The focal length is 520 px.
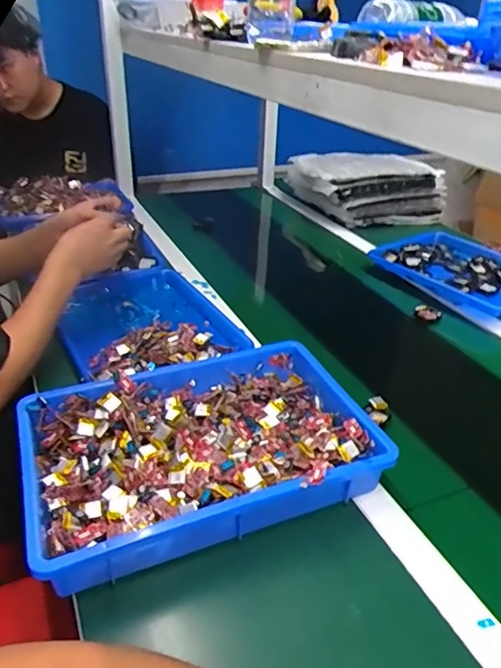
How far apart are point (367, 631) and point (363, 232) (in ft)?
3.27

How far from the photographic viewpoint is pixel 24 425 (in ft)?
1.92

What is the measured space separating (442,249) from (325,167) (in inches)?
14.93

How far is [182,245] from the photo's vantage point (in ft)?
4.42

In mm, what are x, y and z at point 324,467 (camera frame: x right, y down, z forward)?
(73, 133, 519)

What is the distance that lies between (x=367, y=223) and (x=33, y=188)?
81.1 cm

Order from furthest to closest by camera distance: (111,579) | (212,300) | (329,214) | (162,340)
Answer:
(329,214), (212,300), (162,340), (111,579)

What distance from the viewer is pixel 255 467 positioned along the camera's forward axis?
54.4 cm

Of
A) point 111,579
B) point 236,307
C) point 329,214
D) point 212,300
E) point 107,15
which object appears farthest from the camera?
point 236,307

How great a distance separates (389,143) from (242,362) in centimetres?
114.9

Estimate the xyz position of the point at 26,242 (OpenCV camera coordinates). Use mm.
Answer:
(-409, -167, 958)

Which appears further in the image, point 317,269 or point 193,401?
point 317,269

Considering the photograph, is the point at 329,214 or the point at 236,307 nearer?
the point at 329,214

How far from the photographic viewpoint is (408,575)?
0.49 metres

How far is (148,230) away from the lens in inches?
46.07

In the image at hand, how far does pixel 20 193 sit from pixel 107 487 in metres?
0.99

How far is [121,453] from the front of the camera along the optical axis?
55.7cm

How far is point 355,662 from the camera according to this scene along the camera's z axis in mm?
478

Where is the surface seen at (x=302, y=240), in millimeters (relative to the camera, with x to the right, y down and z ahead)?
(148, -268, 1502)

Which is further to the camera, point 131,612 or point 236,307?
point 236,307

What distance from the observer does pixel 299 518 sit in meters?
0.54

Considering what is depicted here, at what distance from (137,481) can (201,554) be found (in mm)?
96

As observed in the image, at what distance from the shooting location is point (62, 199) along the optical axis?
1282 mm
